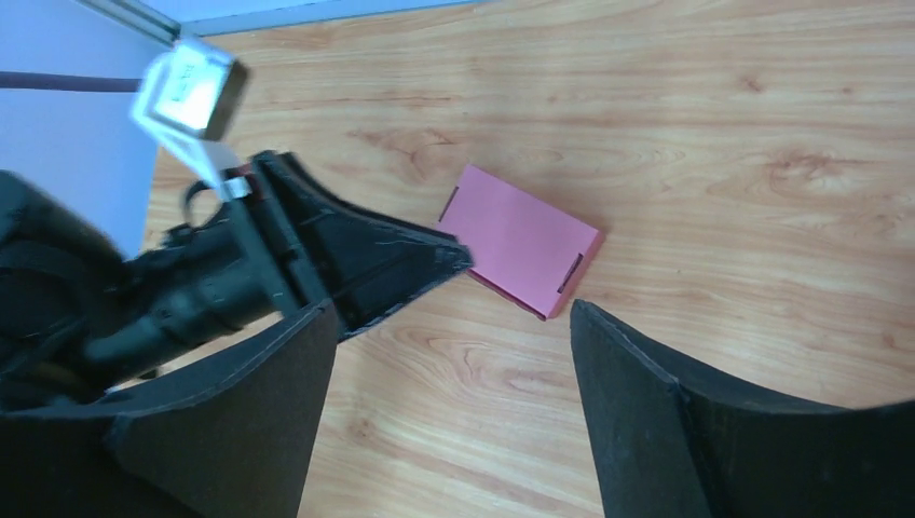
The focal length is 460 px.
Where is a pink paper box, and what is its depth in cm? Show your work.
Location: (532, 245)
Endpoints: (445, 207), (579, 279)
Apparent size = sqrt((579 - 445)^2 + (279 - 207)^2) = 152 px
Physical size: about 13.0 cm
Depth = focal length * physical size / apparent size = 460 * 13.0 / 152 = 39.3 cm
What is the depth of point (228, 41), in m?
0.599
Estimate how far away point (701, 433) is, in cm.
6.8
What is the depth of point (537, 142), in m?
0.405
